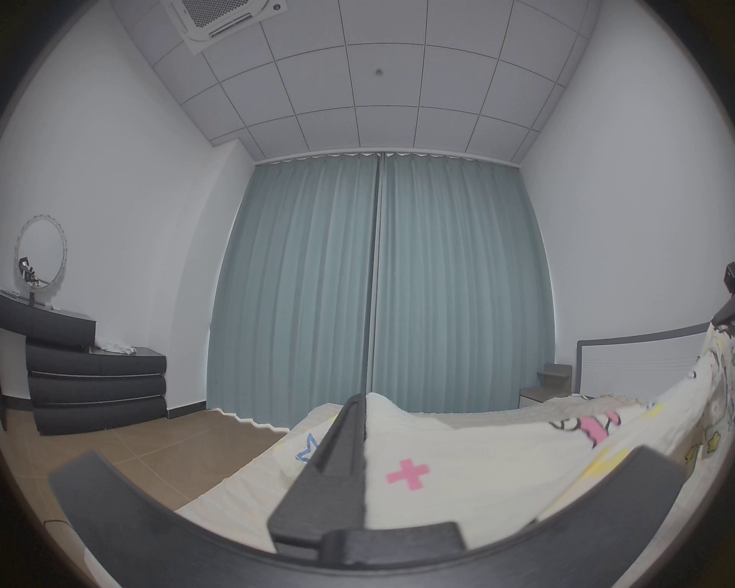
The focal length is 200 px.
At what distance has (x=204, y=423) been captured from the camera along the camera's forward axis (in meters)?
1.227

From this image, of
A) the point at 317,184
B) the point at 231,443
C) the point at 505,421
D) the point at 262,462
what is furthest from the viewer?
the point at 317,184

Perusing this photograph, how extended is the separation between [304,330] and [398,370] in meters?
0.837

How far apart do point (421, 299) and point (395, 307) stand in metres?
0.228

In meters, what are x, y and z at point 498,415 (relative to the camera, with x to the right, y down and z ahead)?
(0.848, 0.780, 1.008)

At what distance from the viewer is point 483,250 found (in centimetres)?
162.7

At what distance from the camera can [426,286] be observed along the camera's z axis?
1.602 metres

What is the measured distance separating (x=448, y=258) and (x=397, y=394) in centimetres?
119.9

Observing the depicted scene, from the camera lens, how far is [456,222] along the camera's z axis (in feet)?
5.629

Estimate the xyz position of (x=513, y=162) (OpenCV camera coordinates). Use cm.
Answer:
(178.2, -160.0, 177.7)

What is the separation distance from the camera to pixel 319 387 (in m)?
1.516

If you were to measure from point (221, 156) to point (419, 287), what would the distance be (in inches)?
100.65

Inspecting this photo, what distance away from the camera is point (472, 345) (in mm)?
1465

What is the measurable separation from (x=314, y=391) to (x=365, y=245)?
4.326 ft

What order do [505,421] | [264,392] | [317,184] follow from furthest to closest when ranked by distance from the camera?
[317,184], [264,392], [505,421]

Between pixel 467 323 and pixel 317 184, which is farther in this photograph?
pixel 317 184

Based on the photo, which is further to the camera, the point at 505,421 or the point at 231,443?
the point at 231,443

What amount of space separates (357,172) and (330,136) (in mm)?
534

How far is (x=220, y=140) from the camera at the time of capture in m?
1.657

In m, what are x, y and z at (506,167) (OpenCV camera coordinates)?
(1.686, -1.532, 1.835)

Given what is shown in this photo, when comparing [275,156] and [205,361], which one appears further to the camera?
[275,156]

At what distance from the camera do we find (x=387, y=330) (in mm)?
1548

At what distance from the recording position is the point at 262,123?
1551mm
